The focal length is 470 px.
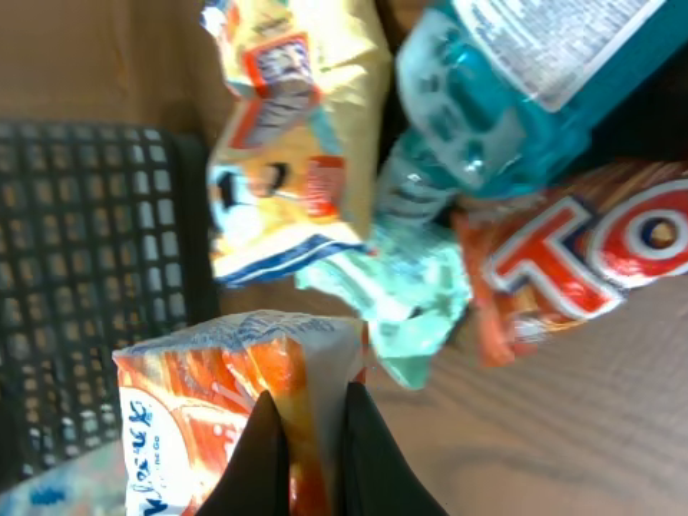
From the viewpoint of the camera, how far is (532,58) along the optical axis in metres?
0.133

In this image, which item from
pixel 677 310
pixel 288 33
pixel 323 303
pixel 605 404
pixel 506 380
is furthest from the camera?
pixel 323 303

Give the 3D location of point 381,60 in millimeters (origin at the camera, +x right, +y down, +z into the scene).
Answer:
(17, -93, 221)

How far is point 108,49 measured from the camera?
0.811 metres

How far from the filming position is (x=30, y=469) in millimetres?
459

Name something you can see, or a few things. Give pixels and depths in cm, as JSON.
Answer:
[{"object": "orange wrapper", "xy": [624, 244], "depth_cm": 12.4}]

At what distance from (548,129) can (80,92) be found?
877mm

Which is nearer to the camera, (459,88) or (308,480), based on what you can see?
(308,480)

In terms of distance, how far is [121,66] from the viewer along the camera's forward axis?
2.684 ft

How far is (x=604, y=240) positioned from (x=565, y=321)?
2.6cm

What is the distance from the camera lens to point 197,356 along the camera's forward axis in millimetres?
97

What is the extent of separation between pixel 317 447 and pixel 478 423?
16.6cm

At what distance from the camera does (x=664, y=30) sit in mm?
120

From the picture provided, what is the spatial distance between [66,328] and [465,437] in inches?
15.54

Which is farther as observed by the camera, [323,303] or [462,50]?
[323,303]

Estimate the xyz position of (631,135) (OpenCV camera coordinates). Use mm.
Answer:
(88, -38, 150)

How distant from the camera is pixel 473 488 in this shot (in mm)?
238

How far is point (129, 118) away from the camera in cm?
84.2
